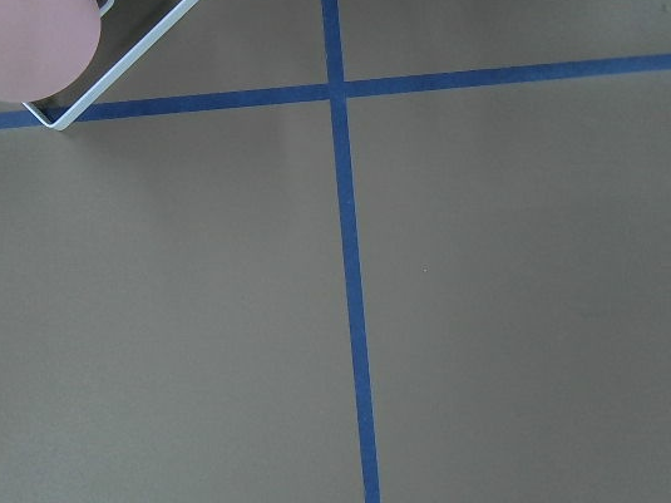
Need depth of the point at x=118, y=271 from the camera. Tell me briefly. I'd estimate 359 mm.
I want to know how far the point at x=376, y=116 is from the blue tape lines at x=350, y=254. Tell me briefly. About 87 mm apart.
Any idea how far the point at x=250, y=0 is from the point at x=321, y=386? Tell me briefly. That's roughly 243 mm.
